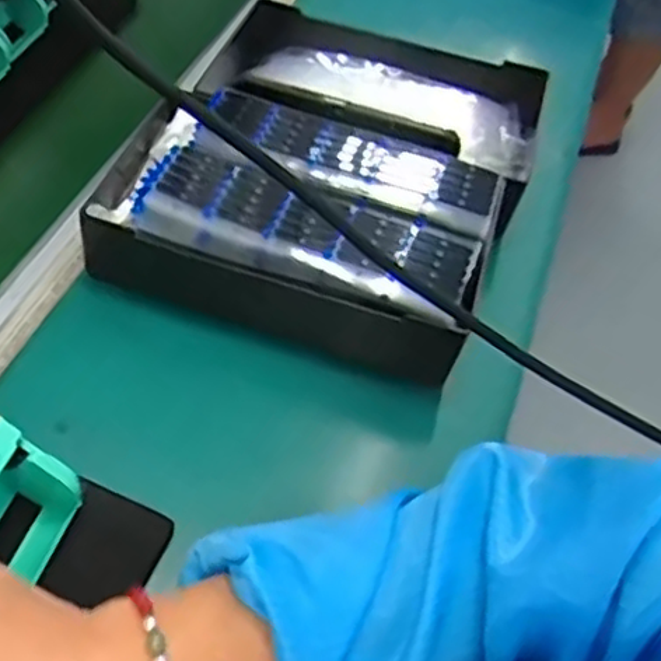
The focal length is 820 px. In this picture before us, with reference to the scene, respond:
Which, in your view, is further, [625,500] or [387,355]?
[387,355]

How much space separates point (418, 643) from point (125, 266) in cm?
31.3

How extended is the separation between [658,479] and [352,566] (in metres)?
0.121

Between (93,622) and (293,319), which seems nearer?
(93,622)

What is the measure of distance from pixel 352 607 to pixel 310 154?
324 millimetres

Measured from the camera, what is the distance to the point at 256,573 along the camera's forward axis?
32.0 cm

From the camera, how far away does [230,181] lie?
1.721ft

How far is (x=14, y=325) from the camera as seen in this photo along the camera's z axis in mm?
514

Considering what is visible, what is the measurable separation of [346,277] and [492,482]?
17.9cm

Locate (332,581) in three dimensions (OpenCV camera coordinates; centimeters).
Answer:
(0.1, 10.3, 33.7)

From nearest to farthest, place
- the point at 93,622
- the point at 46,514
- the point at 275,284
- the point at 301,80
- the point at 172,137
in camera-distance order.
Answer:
the point at 93,622 < the point at 46,514 < the point at 275,284 < the point at 172,137 < the point at 301,80

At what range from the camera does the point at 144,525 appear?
0.434 meters

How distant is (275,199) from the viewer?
0.524 metres

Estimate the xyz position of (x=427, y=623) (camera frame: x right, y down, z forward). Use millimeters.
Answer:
(38, 118, 335)

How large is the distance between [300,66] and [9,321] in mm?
324

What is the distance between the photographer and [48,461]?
0.399 metres

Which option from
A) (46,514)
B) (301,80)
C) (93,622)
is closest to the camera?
(93,622)

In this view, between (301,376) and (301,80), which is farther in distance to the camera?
(301,80)

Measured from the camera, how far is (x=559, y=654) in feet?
1.037

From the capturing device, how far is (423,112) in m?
0.706

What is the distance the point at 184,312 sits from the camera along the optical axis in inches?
21.68

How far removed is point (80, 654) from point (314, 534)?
112mm

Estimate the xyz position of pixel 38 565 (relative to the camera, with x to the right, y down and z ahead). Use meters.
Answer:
(-0.150, 0.121, 0.404)
